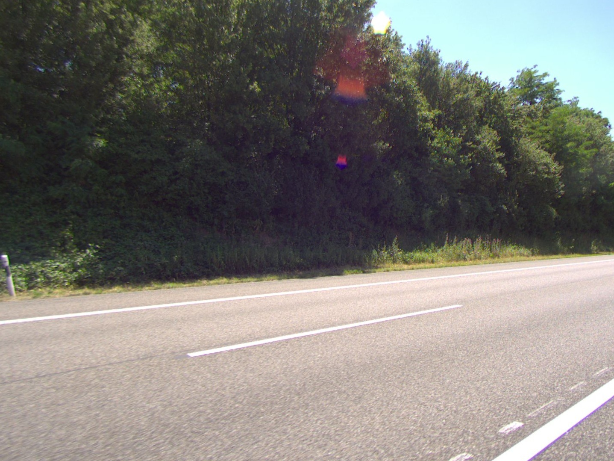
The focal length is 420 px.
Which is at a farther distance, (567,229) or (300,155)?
(567,229)

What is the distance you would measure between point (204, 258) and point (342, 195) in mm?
9341

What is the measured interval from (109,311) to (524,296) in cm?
903

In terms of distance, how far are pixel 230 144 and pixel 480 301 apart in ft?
45.1

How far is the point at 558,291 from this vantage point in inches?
419

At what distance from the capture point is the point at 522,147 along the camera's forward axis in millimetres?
35091

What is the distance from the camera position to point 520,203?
116ft

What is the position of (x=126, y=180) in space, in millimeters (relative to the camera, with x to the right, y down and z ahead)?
(-7215, -1914, 17473)

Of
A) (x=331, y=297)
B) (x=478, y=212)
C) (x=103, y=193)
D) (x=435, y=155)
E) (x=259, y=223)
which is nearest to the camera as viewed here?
(x=331, y=297)

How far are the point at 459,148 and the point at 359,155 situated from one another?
12711 millimetres

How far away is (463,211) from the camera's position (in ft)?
91.5

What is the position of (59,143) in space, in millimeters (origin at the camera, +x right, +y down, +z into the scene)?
(-8764, -2973, 15619)

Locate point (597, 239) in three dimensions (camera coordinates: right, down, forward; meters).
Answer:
(27.07, 0.79, 38.10)

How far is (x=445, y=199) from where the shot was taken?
1071 inches

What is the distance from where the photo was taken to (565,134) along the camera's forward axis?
40.2 m

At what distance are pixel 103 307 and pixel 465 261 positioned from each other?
18884 mm

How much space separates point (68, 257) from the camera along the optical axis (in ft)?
43.7

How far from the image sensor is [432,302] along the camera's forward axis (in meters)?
9.03

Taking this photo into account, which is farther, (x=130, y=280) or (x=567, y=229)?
(x=567, y=229)

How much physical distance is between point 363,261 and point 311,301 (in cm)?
1067

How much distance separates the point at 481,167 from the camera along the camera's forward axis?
31.7 m

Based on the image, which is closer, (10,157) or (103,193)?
(10,157)

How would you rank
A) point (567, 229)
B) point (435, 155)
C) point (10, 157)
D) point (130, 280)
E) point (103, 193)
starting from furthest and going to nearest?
point (567, 229)
point (435, 155)
point (103, 193)
point (10, 157)
point (130, 280)
